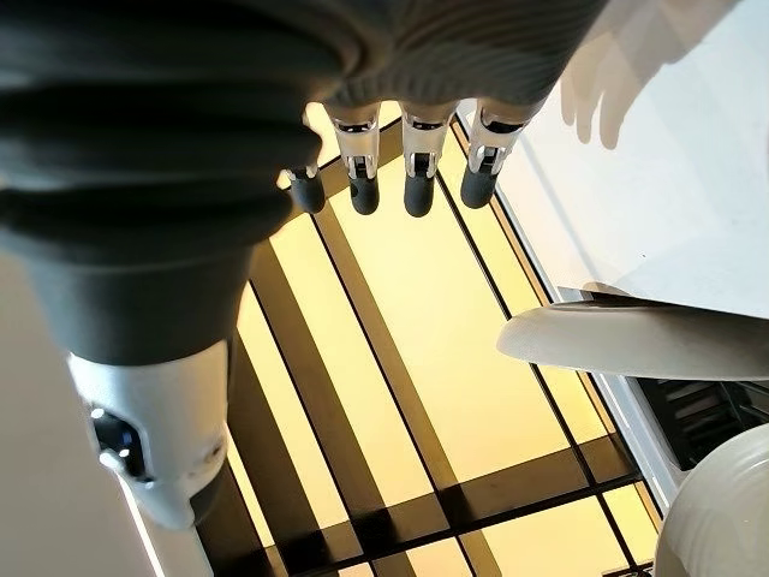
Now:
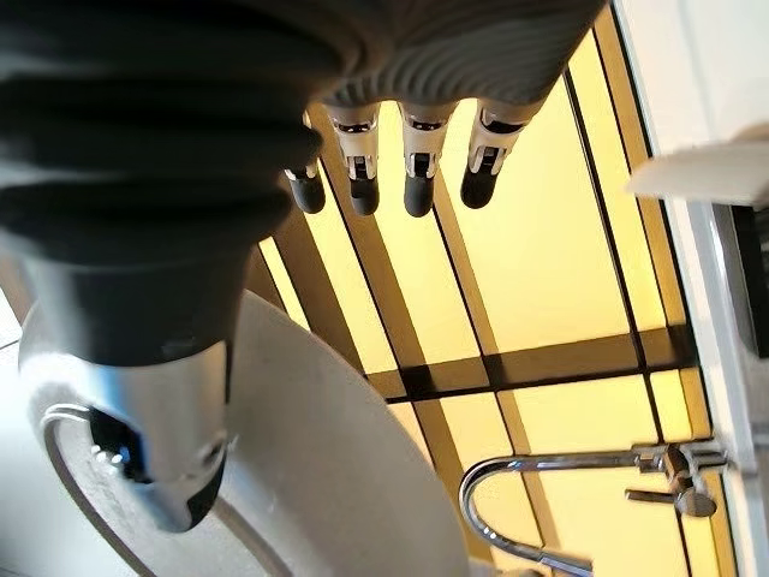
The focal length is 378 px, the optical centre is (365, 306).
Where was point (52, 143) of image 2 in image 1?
on the gripper
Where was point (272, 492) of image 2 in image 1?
out of view
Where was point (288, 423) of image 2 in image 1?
out of view
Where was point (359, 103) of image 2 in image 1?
on the gripper
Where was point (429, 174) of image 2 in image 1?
on the gripper
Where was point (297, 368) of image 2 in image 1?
out of view
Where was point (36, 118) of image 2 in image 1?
on the gripper
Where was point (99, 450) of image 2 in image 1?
on the gripper
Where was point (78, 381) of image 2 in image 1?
on the gripper
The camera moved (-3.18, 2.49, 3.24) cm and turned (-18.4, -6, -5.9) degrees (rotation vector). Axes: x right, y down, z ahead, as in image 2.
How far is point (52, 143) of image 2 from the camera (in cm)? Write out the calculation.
In image 1: it moves with the camera, so can't triangulate
Depth ≈ 4.4 cm
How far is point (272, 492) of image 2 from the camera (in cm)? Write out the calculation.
In image 1: out of view, so can't triangulate
Depth ≈ 11.9 cm
